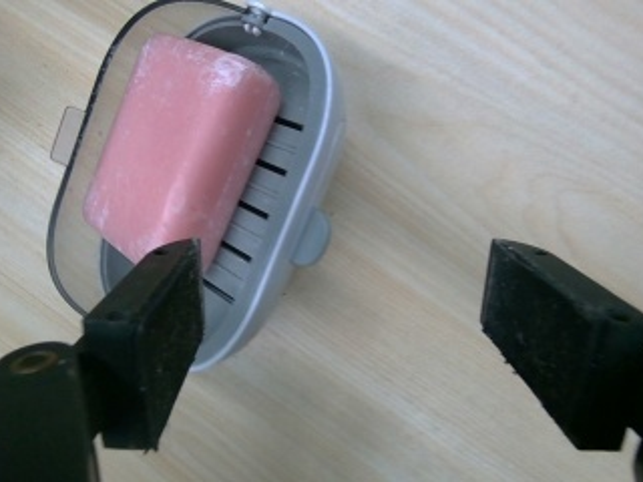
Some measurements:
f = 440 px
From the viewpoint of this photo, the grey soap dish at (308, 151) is 6 in away.
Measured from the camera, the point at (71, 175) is 8 in away.
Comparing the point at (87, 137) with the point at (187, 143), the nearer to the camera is the point at (187, 143).
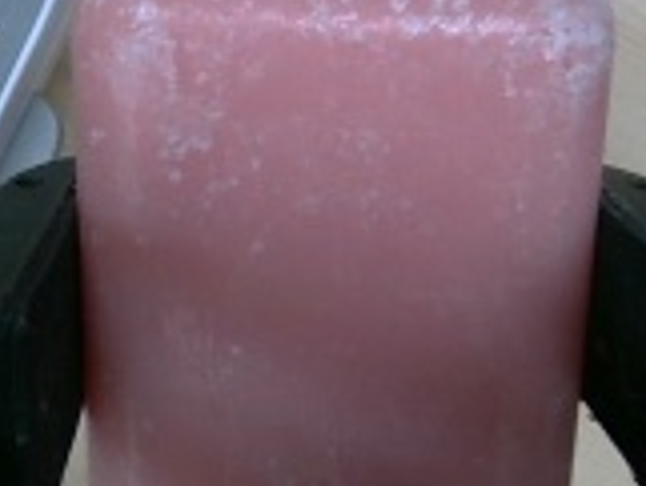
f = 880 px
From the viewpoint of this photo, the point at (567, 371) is 4 in away.
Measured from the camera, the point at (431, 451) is 3 in away.
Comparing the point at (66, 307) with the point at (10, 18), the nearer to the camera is the point at (66, 307).
